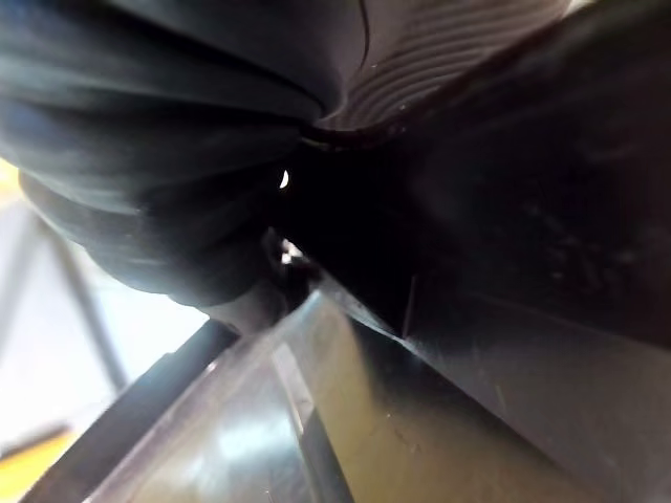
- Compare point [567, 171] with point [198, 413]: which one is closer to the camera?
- point [567, 171]
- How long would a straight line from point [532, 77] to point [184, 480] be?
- 10.9 cm
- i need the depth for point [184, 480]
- 7.5 cm
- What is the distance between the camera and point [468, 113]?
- 6.2 cm
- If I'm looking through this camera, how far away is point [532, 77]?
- 5.3 cm
